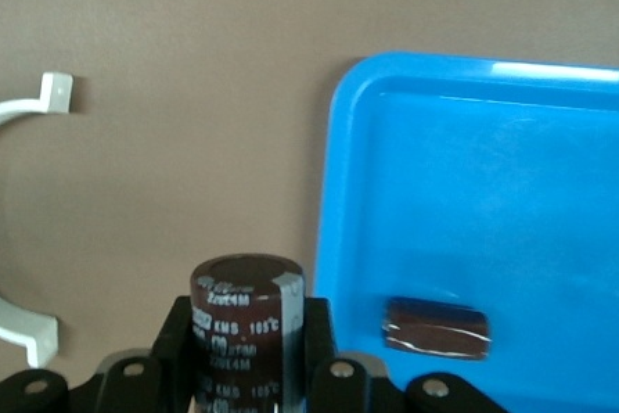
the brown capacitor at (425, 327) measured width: 3.1 cm
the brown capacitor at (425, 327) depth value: 32.5 cm
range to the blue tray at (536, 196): 33.5 cm
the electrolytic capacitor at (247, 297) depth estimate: 12.8 cm
